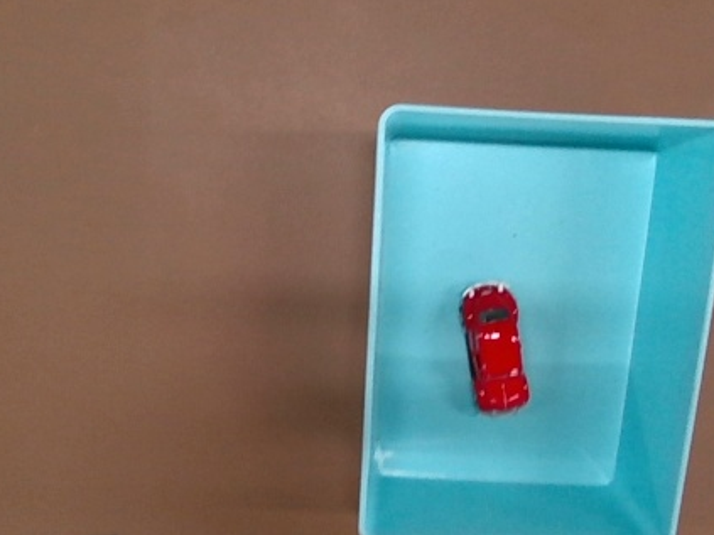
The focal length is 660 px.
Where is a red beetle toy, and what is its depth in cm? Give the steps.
Pixel: (493, 346)
Edge pixels: (485, 283), (504, 412)
Apparent size = √((504 - 485)² + (412 - 283)²) = 130 px
Physical size ≈ 10.6 cm
Distance from the camera = focal length × physical size / apparent size = 660 × 10.6 / 130 = 53.8 cm
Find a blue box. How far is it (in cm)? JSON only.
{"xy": [679, 338], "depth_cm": 49.0}
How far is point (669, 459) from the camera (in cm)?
49.8
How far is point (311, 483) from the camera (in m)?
0.589
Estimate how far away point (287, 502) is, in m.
0.593
